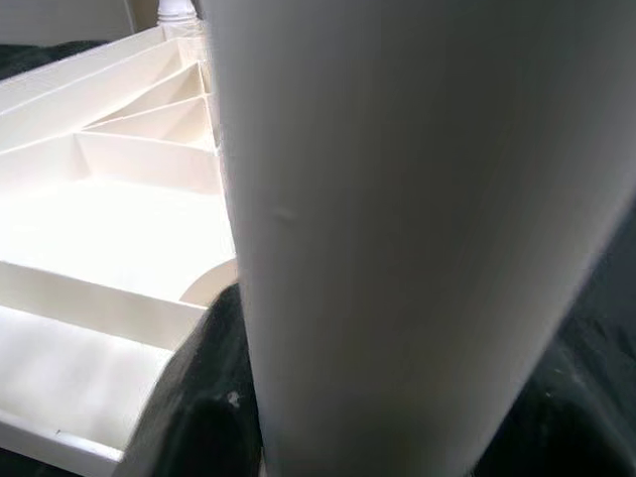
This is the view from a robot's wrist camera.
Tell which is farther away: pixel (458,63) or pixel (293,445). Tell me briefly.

That's pixel (293,445).

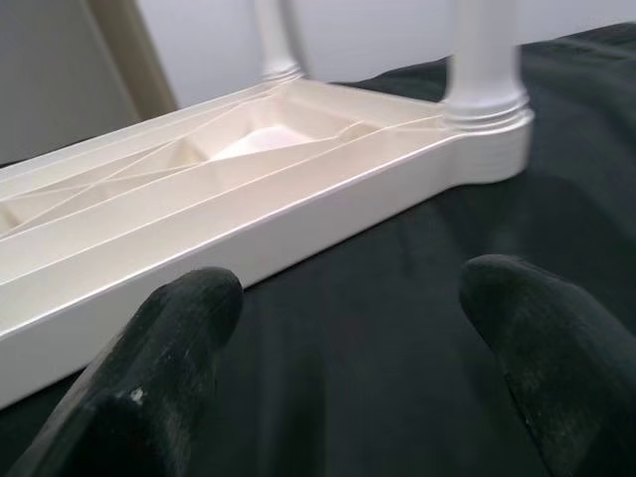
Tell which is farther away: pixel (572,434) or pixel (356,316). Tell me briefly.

That's pixel (356,316).

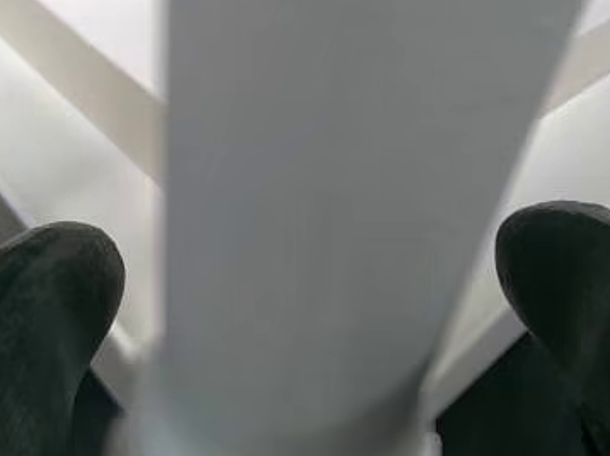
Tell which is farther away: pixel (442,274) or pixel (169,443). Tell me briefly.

That's pixel (169,443).

